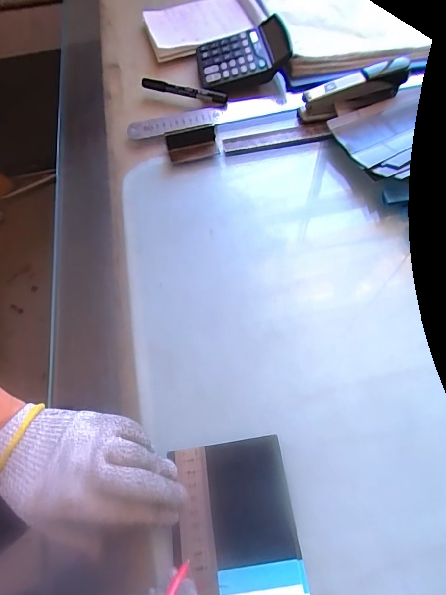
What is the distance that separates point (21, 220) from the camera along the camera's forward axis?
1559mm

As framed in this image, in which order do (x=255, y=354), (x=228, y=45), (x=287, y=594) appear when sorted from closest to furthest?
1. (x=287, y=594)
2. (x=255, y=354)
3. (x=228, y=45)

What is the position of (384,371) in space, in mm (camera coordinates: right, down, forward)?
(169, 78, 377)

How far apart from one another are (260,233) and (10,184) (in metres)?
1.569

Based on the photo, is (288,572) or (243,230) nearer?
(288,572)

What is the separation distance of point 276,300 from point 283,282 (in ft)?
0.088

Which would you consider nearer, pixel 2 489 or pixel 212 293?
pixel 2 489

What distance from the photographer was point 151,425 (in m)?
0.350

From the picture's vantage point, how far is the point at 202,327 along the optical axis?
1.335ft

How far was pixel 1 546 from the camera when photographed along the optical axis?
0.487 m

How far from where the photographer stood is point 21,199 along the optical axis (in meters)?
1.599

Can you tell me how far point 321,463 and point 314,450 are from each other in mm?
12

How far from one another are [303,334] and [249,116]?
0.382 metres

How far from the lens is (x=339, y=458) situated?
1.089 feet

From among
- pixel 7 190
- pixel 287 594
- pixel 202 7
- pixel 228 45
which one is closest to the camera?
pixel 287 594

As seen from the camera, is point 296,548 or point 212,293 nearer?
point 296,548

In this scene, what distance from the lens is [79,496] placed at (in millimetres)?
279

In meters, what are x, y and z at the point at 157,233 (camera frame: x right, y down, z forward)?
(-0.086, -0.084, 0.470)

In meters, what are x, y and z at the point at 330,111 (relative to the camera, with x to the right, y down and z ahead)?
(0.165, -0.285, 0.551)

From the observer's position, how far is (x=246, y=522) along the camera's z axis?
12.06 inches

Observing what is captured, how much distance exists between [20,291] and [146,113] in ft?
3.371

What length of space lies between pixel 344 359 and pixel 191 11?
802 mm

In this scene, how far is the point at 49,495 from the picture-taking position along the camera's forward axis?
278 mm
